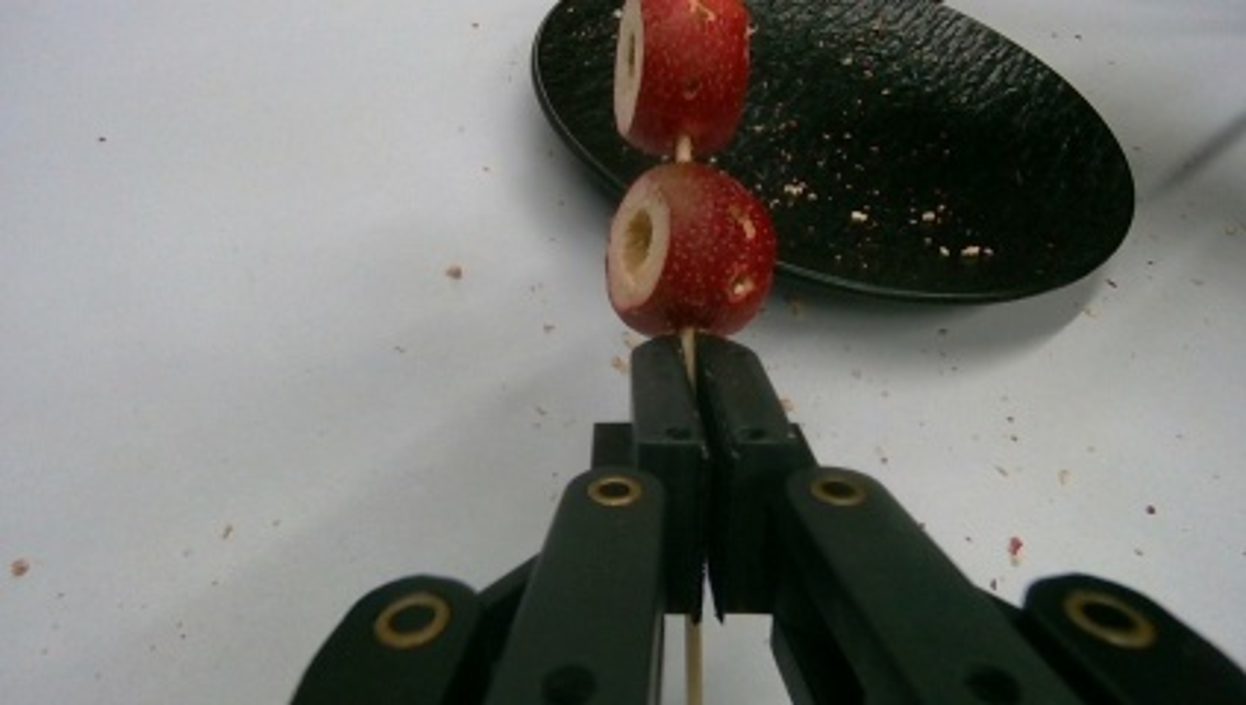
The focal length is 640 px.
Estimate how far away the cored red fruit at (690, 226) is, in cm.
9.0
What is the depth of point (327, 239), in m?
0.181
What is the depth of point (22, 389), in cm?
14.1
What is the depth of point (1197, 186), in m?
0.257
